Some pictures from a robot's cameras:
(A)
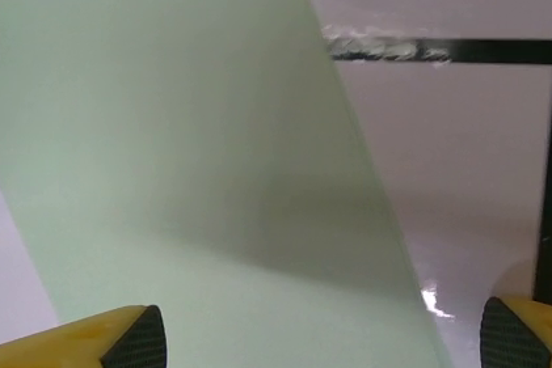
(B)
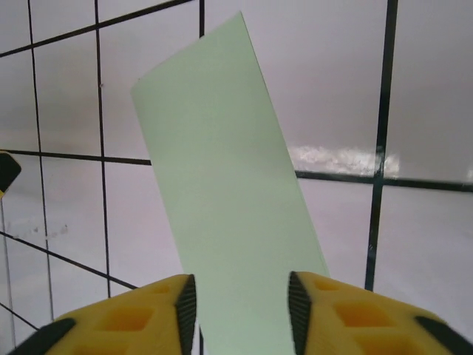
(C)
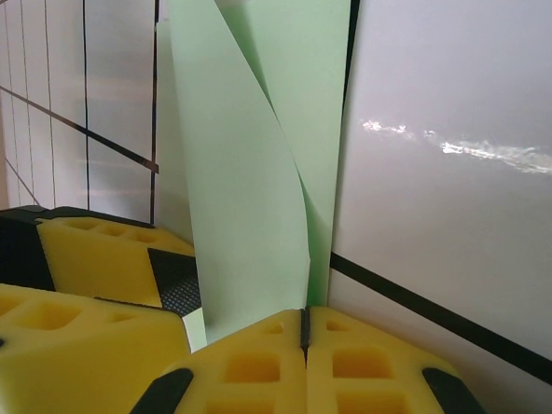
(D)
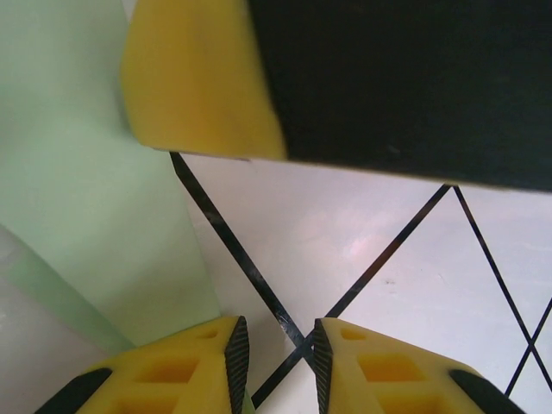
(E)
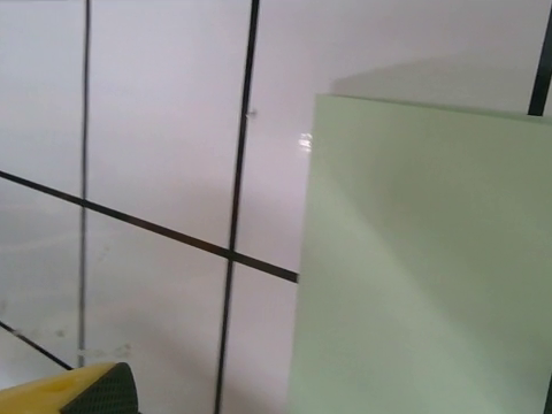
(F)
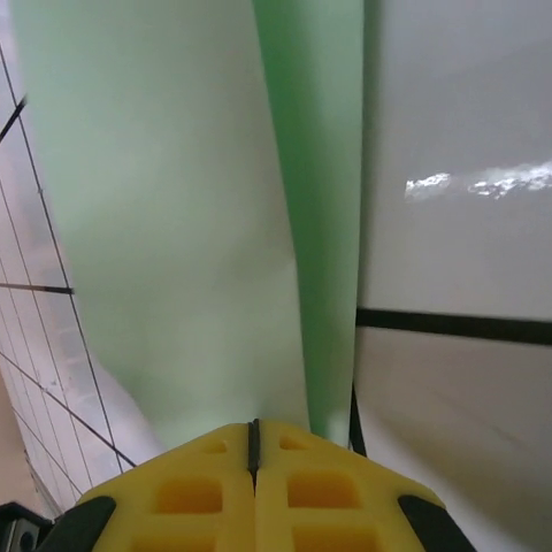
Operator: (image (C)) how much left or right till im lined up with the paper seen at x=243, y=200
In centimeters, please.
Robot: 1.8cm left.
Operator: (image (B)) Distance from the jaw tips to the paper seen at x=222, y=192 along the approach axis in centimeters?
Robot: ~8.6cm.
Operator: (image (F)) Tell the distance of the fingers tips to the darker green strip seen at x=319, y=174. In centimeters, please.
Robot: ~5.7cm.
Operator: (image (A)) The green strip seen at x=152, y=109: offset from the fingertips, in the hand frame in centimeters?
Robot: 3.5cm left, 2.9cm up, 3.2cm forward.
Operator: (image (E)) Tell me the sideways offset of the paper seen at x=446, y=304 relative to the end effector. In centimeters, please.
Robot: 3.7cm right.
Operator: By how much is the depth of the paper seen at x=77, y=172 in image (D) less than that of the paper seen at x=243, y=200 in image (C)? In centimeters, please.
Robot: 2.9cm.
